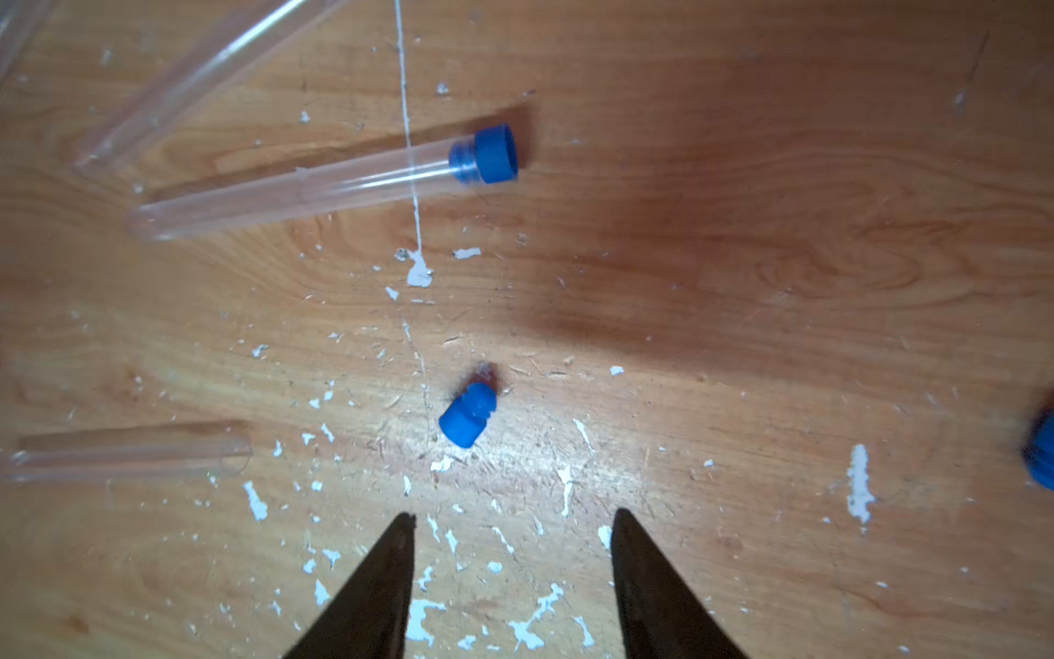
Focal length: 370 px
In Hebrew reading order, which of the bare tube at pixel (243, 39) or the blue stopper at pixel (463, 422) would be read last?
the bare tube

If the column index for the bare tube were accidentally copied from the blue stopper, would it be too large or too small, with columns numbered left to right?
too large

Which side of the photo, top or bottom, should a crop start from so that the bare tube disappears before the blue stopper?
top

